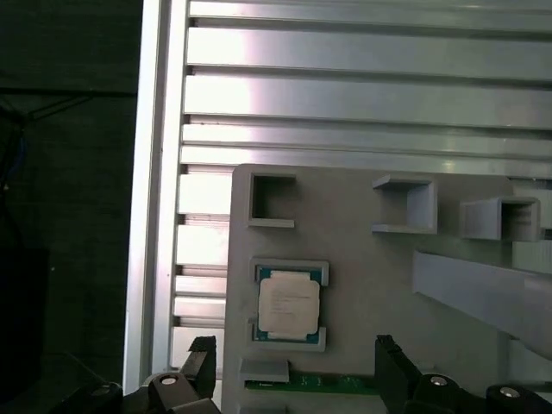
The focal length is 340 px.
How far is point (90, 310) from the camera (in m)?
1.09
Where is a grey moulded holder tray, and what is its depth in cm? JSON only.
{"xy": [409, 194], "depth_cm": 25.9}
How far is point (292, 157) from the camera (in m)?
0.27
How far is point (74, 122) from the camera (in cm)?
112.5
